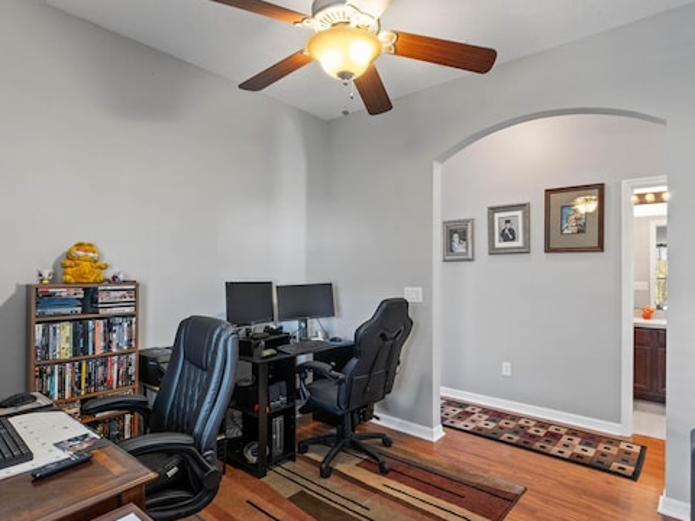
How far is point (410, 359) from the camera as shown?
3.46 metres

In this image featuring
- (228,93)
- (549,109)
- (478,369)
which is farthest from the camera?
(478,369)

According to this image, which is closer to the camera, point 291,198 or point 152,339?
point 152,339

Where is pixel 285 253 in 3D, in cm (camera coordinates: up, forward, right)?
(6, 395, -57)

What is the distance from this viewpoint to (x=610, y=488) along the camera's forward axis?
96.0 inches

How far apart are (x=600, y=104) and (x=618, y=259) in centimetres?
138

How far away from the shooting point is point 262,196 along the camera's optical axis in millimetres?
3756

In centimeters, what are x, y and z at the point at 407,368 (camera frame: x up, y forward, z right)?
(-93, 348, 53)

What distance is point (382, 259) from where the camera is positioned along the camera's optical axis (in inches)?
145

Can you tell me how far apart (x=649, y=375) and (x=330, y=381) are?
3.30m

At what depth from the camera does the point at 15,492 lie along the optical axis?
116 cm

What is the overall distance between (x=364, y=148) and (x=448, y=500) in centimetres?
297

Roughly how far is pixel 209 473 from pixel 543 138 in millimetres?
3709

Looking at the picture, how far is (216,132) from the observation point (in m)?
3.42

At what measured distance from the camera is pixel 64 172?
2654mm

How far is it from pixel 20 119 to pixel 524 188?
3812 millimetres

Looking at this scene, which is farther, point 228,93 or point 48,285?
point 228,93

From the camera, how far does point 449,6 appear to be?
232 cm

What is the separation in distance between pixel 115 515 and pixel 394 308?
1920 millimetres

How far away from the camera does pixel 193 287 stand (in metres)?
3.25

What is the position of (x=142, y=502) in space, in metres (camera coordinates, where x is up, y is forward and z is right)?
(-0.70, 1.23, -0.59)

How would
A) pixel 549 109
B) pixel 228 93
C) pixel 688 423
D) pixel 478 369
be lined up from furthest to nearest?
1. pixel 478 369
2. pixel 228 93
3. pixel 549 109
4. pixel 688 423

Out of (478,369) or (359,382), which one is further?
(478,369)
